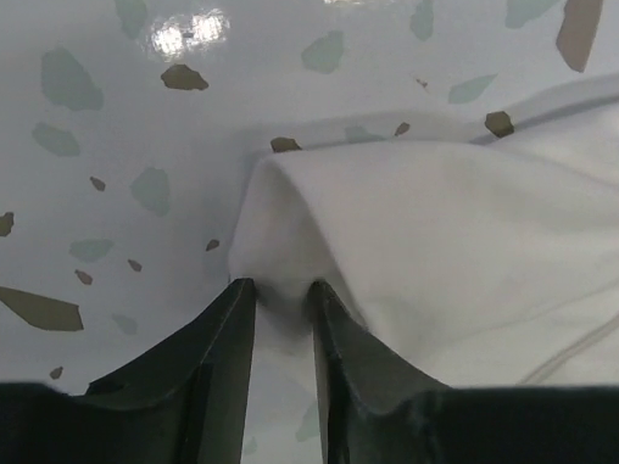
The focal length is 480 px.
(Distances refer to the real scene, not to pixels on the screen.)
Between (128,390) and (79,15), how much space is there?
0.11 metres

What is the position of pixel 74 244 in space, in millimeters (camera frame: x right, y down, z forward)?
(-75, 4, 151)

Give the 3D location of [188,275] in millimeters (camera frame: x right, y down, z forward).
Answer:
(-40, 14, 158)

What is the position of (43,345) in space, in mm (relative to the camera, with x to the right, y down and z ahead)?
(-93, 39, 165)

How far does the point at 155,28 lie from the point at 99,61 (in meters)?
0.02

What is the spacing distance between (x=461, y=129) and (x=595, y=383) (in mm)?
119

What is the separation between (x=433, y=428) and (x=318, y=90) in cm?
11.8

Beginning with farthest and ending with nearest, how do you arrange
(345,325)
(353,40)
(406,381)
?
(353,40) > (345,325) > (406,381)

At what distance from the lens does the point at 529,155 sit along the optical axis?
144 mm

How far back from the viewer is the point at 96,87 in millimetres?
133

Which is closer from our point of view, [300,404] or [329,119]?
[329,119]

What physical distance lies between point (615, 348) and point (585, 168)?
73 millimetres

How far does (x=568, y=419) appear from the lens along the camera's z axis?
33 mm

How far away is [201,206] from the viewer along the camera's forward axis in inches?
5.88

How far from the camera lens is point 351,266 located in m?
0.15

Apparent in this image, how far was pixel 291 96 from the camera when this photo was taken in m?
0.14

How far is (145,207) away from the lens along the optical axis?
0.486 feet

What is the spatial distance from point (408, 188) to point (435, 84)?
0.03m

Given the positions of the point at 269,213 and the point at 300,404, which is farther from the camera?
the point at 300,404

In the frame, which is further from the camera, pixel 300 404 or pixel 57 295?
pixel 300 404

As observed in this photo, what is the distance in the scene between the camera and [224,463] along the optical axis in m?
0.10

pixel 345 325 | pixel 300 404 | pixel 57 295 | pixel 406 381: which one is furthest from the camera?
pixel 300 404

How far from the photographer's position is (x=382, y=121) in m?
0.14
